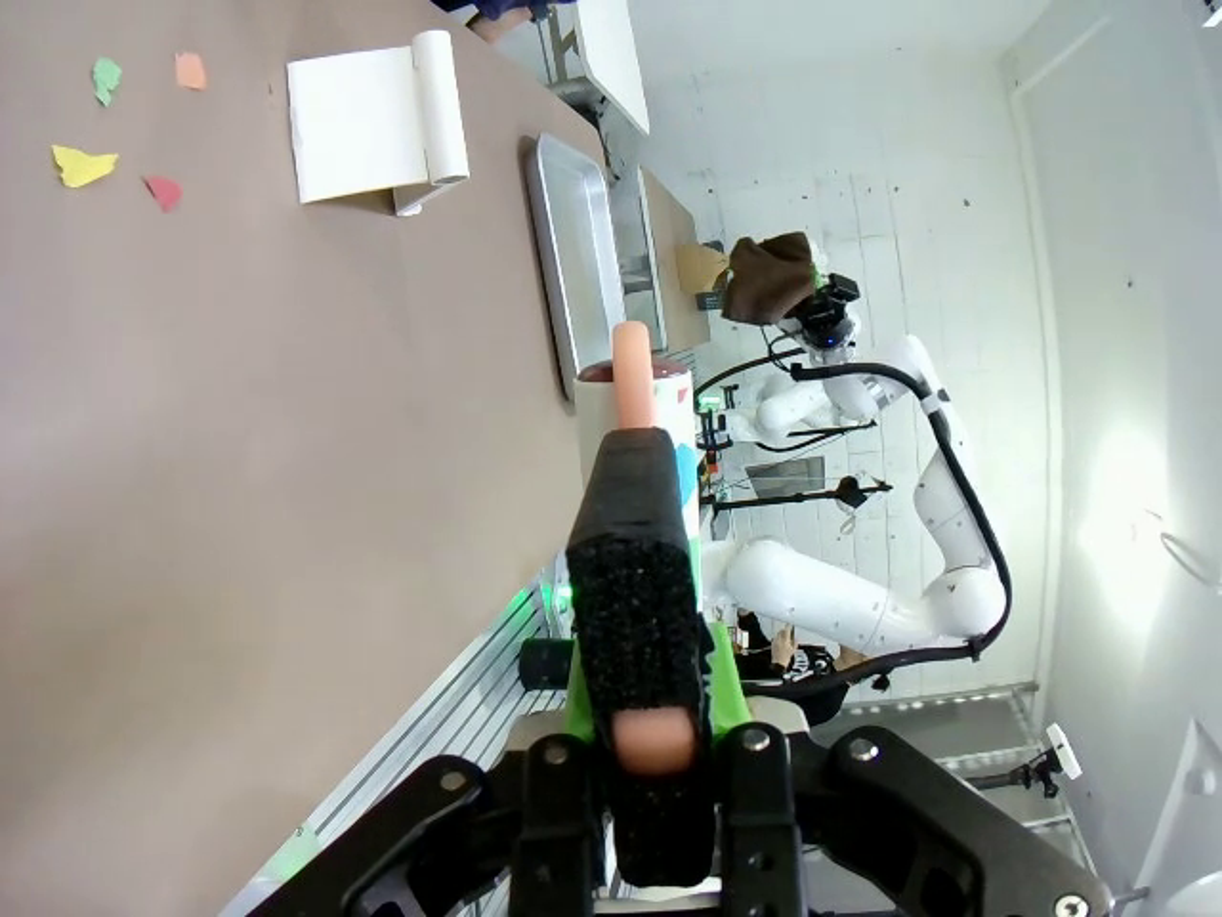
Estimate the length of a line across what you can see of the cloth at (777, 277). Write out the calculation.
Real size ≈ 11.0 cm
Opposite edges: (732, 277), (812, 277)
Apparent size = 812 - 732 = 80 px
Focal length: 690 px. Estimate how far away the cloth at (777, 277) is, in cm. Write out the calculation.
Depth = focal length · real size / apparent size = 690 · 11.0 / 80 = 94.9 cm
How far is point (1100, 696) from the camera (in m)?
2.94
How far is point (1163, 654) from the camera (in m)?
2.27
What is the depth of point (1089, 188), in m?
2.49
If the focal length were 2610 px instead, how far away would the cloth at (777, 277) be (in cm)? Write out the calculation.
Depth = focal length · real size / apparent size = 2610 · 11.0 / 80 = 358.9 cm
